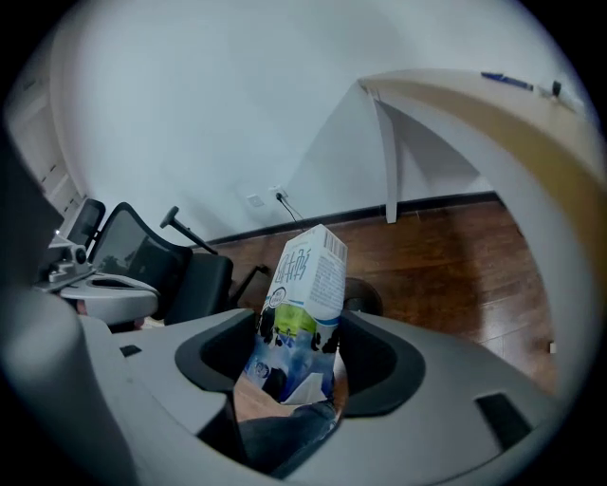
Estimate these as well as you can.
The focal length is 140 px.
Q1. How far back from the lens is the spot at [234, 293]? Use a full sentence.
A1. Relative to the camera, the spot at [234, 293] sits at a depth of 83.5 cm.

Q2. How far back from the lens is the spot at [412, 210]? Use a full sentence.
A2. Relative to the camera, the spot at [412, 210] sits at a depth of 72.8 cm.

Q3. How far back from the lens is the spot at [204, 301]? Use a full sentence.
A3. Relative to the camera, the spot at [204, 301] sits at a depth of 50.6 cm.

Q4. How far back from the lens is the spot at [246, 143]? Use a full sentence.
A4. Relative to the camera, the spot at [246, 143] sits at a depth of 58.3 cm.

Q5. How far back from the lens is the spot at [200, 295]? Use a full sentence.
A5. Relative to the camera, the spot at [200, 295] sits at a depth of 53.7 cm.

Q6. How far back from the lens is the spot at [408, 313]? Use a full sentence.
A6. Relative to the camera, the spot at [408, 313] sits at a depth of 51.1 cm.

